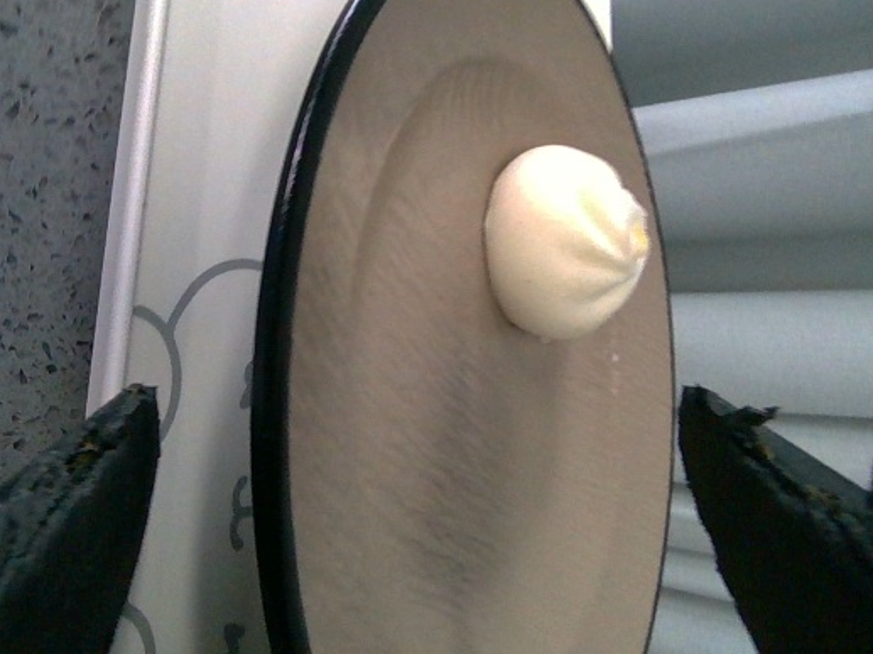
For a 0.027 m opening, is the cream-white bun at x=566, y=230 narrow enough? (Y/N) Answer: N.
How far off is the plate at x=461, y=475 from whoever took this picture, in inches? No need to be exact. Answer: 7 in.
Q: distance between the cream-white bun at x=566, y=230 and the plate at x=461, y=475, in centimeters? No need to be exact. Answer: 7 cm.
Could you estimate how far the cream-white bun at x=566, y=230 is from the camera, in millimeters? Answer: 182 mm.
